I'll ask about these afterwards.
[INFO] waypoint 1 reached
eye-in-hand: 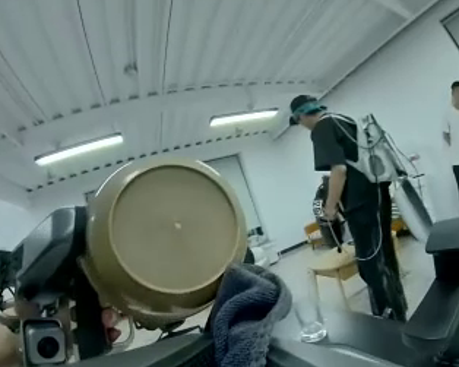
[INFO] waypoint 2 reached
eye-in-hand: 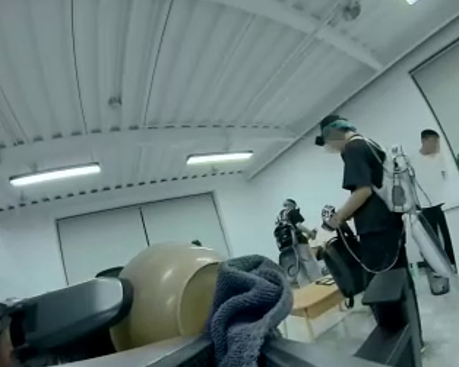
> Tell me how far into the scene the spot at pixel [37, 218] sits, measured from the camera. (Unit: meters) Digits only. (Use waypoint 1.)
3.4
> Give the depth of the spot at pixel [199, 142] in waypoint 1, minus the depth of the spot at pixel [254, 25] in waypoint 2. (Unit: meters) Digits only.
2.8
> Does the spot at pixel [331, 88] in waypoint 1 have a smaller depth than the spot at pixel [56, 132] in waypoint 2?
No
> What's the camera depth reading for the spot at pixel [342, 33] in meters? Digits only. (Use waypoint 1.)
2.5
